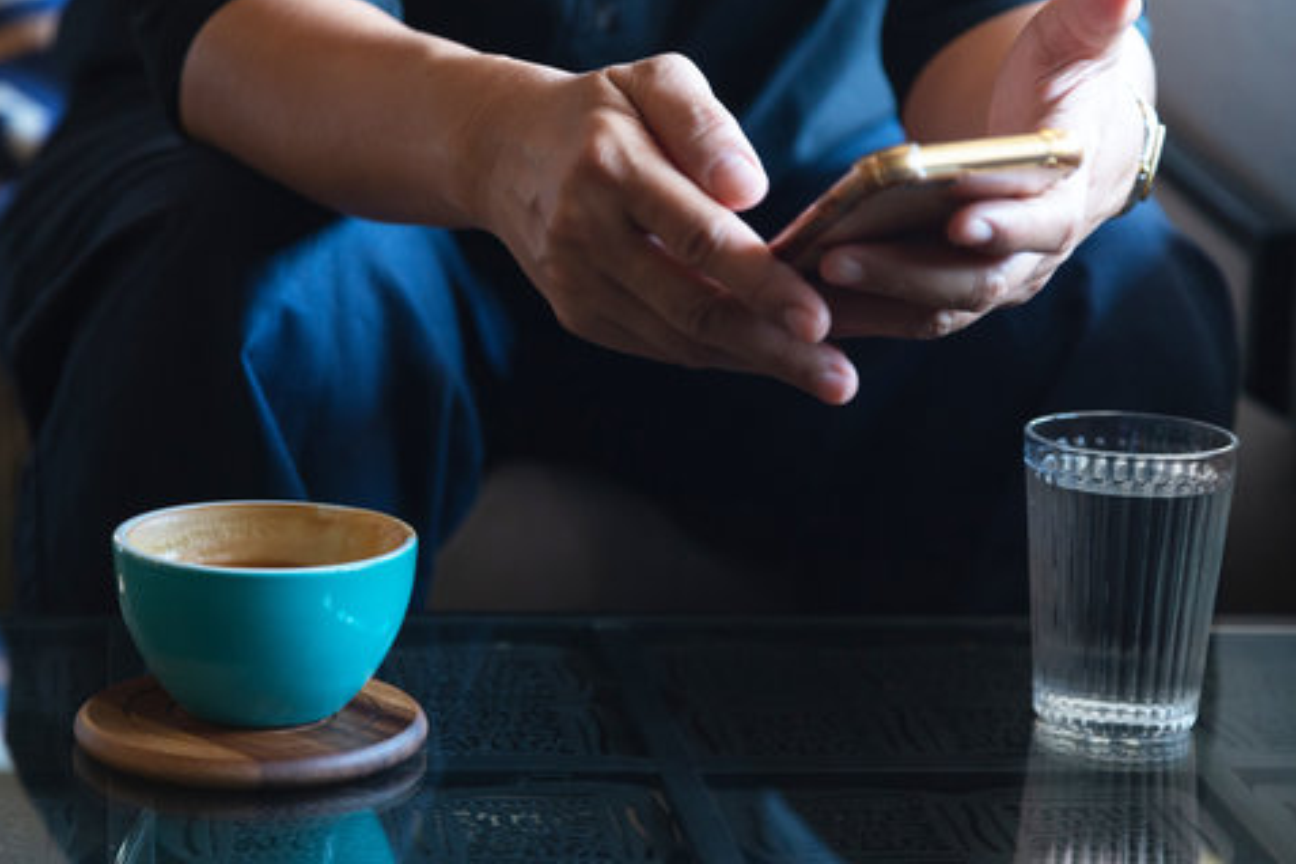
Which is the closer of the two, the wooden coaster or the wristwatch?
The wooden coaster.
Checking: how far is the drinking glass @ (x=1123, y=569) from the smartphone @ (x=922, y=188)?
16 centimetres.
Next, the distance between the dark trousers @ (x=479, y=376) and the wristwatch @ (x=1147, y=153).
36 centimetres.
